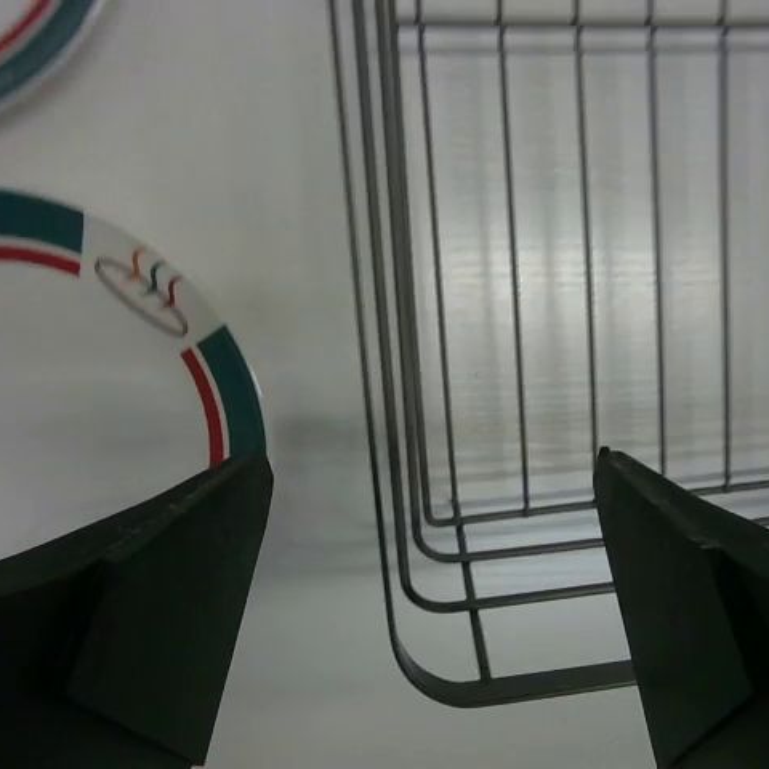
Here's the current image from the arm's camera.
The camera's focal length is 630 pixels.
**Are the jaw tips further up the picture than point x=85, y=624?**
Yes.

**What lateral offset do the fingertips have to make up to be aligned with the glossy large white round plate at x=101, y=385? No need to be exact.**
Left: 5 in.

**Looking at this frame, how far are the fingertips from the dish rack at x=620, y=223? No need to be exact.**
~7 in.

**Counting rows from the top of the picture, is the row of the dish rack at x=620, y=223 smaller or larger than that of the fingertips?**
Smaller.

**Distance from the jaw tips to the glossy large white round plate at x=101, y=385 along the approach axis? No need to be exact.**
~3 in.

